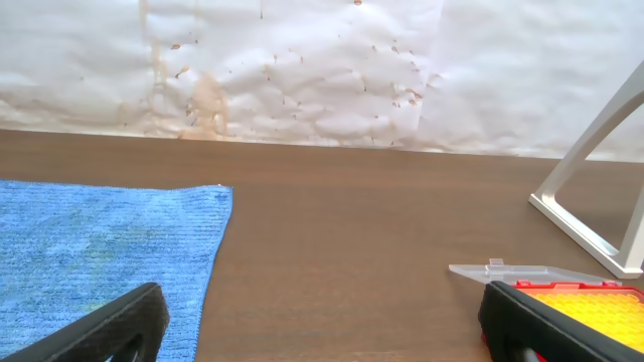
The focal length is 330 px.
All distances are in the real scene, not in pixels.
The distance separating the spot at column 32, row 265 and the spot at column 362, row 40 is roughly 53.0 cm.
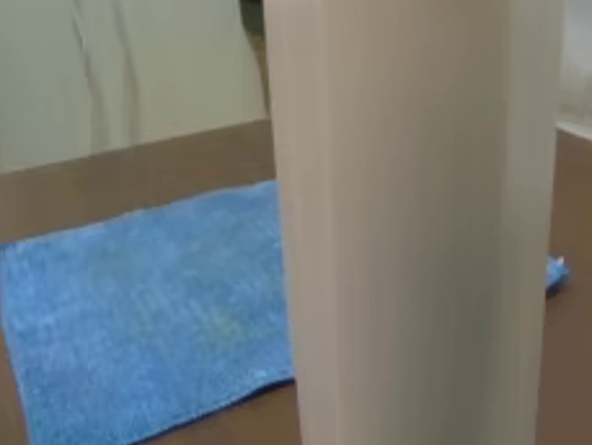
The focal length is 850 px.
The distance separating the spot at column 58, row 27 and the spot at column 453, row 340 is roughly 153.8 cm.
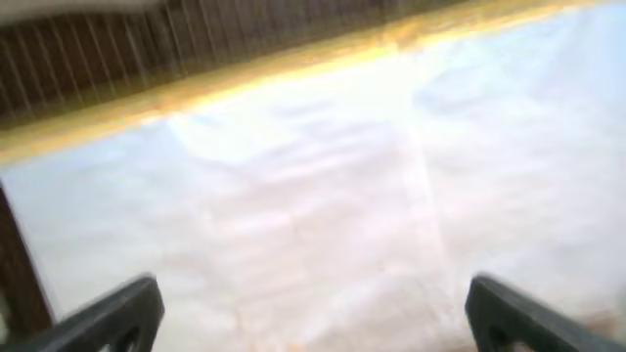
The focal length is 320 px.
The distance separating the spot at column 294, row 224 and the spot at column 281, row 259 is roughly 8.4 cm.
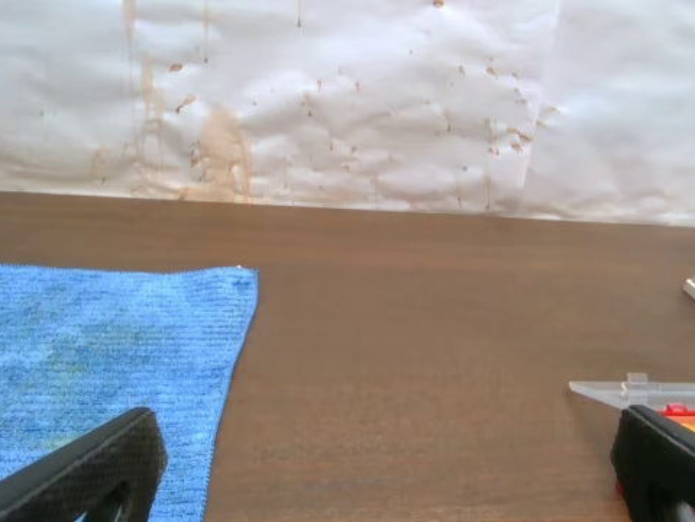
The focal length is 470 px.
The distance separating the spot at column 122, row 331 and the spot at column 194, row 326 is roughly 5.3 cm.
